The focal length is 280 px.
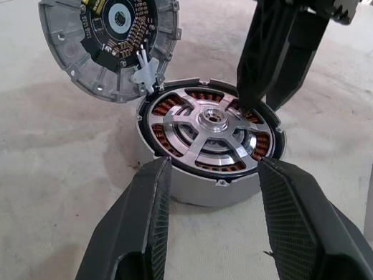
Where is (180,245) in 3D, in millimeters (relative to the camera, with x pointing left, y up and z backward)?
(3, -57, -153)

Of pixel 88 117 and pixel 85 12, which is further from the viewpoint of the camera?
pixel 88 117

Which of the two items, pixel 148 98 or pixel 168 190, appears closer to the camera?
pixel 168 190

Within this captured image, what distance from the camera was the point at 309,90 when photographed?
0.958 feet

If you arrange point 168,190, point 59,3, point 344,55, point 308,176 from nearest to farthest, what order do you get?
point 308,176
point 168,190
point 59,3
point 344,55

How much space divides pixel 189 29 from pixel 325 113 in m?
0.19

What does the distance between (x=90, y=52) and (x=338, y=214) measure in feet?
0.51

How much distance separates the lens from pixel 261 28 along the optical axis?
0.556ft

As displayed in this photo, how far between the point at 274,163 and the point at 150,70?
0.387ft

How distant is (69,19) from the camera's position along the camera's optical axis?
6.09 inches

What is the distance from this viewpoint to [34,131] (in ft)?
0.64

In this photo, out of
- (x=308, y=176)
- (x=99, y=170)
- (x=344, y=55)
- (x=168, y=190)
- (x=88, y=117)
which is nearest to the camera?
(x=308, y=176)

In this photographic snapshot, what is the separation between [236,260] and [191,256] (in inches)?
0.95

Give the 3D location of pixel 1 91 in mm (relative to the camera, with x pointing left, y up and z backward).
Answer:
(142, 37, -218)

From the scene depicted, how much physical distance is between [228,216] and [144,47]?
11.9cm

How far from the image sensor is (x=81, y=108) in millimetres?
217

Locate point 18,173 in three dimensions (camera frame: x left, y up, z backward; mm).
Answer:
(100, -20, -170)

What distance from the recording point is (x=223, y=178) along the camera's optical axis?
15.3 cm

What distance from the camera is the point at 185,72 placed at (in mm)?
277

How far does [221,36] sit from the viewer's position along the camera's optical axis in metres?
0.35

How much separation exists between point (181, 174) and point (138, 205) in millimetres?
77

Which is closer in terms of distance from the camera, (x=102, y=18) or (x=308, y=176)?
(x=308, y=176)

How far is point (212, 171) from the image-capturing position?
0.510 feet
